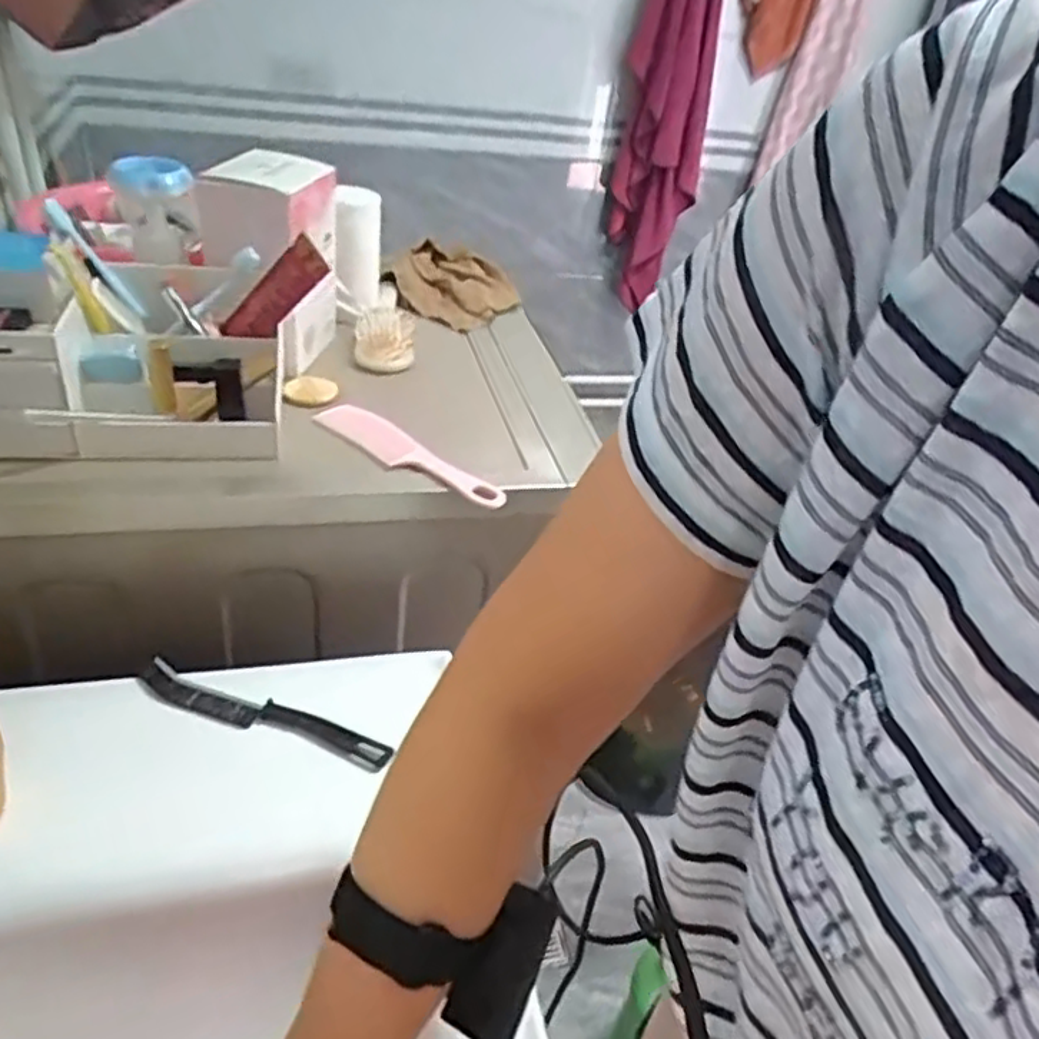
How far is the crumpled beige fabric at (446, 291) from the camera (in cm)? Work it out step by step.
Opposite edges: (395, 259), (515, 309)
Real size across the view ≈ 16.2 cm
Size in the image = √((515 - 395)² + (309 - 259)²) = 130 px
Focal length ≈ 820 px
Depth = focal length × real size / size in the image = 820 × 16.2 / 130 = 102.2 cm
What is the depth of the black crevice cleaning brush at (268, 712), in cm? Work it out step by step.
Opposite edges: (140, 673), (388, 764)
Real size across the view ≈ 20.1 cm
Size in the image = √((388 - 140)² + (764 - 673)²) = 264 px
Depth = focal length × real size / size in the image = 820 × 20.1 / 264 = 62.4 cm
